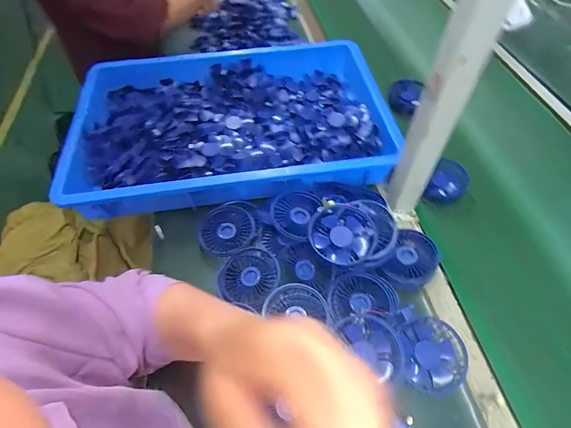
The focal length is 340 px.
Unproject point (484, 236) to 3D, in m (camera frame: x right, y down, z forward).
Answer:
(0.376, 0.043, 0.651)

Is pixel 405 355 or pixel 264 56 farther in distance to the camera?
pixel 264 56

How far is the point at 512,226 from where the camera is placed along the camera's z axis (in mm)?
628

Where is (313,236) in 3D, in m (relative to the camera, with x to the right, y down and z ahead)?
(0.038, 0.030, 0.460)

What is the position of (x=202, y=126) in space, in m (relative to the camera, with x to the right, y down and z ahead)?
(-0.155, -0.162, 0.640)

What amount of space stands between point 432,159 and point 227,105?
41.5 centimetres

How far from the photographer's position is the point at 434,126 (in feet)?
1.41

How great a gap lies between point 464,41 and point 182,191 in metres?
0.41

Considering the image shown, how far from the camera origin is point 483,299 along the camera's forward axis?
0.66 m

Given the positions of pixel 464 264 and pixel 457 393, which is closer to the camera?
pixel 457 393

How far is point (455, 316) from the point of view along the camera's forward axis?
0.48m

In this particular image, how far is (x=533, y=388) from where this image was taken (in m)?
0.58

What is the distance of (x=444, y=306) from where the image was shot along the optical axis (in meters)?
0.49

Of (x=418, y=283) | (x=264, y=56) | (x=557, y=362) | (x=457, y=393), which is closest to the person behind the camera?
(x=457, y=393)

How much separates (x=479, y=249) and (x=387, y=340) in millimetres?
349

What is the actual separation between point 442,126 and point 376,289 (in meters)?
0.22

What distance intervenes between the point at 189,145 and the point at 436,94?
39.5 cm

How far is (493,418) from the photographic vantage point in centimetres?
40.5

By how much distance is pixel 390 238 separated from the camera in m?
0.48

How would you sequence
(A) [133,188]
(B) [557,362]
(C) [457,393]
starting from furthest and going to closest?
(B) [557,362], (A) [133,188], (C) [457,393]

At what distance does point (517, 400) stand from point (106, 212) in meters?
0.76

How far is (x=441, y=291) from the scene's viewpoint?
49.8cm
